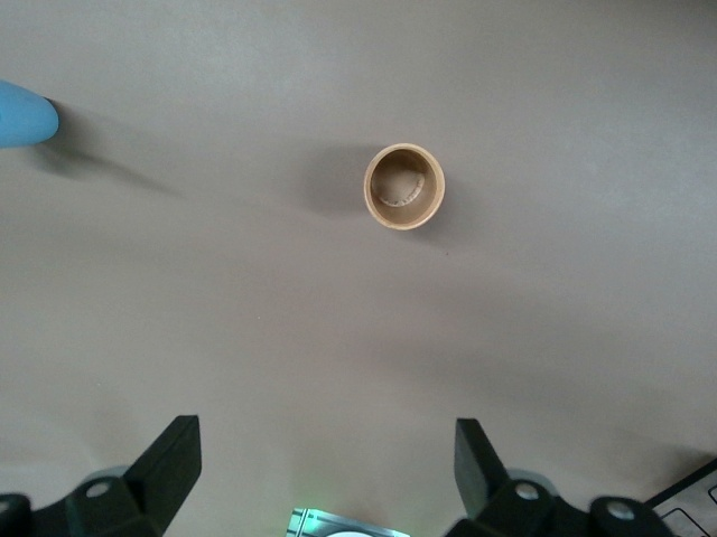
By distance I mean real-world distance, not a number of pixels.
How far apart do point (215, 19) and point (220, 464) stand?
0.616 meters

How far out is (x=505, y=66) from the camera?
50.7 cm

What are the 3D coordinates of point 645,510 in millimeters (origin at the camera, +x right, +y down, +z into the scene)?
(63, 53, 95)

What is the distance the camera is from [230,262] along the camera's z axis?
0.577 metres

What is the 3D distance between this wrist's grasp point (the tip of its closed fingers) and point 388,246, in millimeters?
415

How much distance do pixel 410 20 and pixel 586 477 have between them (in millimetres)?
686

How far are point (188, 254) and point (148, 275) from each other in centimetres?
6.6

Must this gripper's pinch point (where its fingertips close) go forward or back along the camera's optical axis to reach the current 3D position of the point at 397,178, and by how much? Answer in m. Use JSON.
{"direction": "forward", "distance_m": 0.370}

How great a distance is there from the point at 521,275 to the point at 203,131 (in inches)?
17.59

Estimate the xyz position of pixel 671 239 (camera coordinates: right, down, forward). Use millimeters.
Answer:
(401, -39, 555)

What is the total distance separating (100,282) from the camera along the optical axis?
58.9cm

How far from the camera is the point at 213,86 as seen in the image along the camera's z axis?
52.0 cm

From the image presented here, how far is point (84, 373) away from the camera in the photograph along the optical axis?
0.626 m

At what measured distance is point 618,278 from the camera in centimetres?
57.1

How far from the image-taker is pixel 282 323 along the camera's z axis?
59.9cm

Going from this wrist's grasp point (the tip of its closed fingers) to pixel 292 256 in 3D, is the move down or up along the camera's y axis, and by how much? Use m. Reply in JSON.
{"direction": "up", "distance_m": 0.078}

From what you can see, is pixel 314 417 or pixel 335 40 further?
pixel 314 417

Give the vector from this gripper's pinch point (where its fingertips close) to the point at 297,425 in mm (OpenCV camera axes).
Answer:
(-84, 171, 477)

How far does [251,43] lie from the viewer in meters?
0.506

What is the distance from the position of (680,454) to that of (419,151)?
0.615 m

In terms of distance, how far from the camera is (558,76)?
508 millimetres

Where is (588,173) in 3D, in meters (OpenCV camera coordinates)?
(0.283, -0.120, 0.536)

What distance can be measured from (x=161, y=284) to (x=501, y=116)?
1.609 ft

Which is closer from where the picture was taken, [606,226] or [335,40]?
[335,40]

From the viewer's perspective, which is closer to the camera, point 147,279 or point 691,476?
point 147,279
